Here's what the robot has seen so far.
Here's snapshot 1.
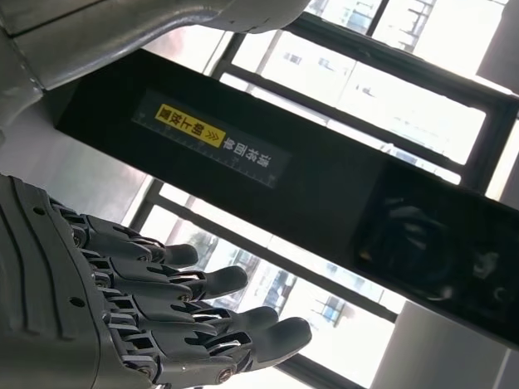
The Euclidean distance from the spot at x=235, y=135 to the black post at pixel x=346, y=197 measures 0.159 m.
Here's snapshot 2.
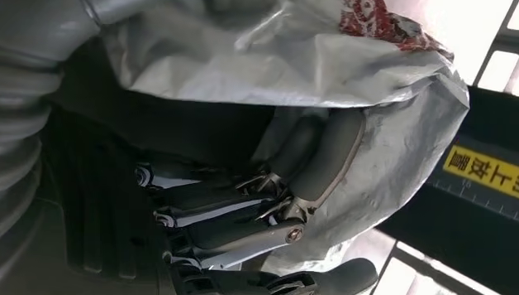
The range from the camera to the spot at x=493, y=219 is 0.270 m.
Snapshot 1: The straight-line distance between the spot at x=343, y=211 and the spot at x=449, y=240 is 0.134 m.
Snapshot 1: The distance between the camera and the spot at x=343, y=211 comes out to 0.465 m.
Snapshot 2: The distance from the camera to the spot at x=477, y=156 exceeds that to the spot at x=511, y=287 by 0.041 m.
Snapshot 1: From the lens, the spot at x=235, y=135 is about 0.475 m away.
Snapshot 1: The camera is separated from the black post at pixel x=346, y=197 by 0.467 m.
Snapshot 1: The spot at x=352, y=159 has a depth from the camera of 0.475 m.
